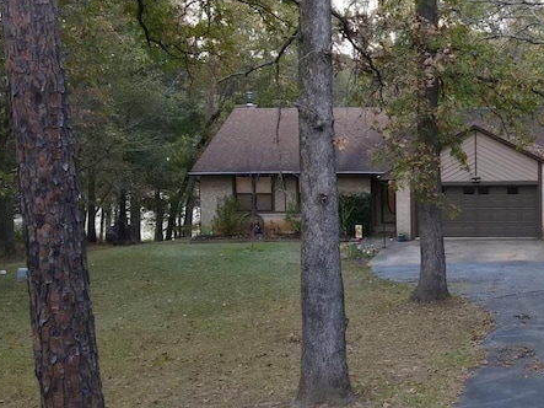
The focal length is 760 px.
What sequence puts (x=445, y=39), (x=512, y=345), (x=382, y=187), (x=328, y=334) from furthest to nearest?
(x=382, y=187), (x=445, y=39), (x=512, y=345), (x=328, y=334)

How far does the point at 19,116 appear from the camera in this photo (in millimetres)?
5441

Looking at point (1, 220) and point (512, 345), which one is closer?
point (512, 345)

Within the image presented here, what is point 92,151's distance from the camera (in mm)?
30351

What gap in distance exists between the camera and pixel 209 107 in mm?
43079

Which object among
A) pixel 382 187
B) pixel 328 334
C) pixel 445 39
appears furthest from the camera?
pixel 382 187

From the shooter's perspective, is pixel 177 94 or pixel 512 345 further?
pixel 177 94

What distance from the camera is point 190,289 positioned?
61.5 ft

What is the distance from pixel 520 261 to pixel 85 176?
18.7m

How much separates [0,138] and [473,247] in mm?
16768

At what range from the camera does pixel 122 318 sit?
49.3 ft

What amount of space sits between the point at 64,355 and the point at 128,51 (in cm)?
2479

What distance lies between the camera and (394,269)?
70.0 ft

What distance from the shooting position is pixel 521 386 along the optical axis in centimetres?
827

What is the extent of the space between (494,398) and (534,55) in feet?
53.8

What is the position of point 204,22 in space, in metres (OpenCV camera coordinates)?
(-1.26, -3.41, 14.37)

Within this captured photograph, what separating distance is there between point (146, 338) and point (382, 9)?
7.03 metres

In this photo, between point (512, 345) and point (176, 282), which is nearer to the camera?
point (512, 345)

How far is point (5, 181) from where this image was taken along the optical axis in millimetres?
18103

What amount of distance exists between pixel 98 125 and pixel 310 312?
22.1m

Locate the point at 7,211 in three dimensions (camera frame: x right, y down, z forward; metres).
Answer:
(-10.18, 0.31, 29.91)

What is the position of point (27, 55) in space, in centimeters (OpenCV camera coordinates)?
(-171, -104, 544)

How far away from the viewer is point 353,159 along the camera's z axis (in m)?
32.0
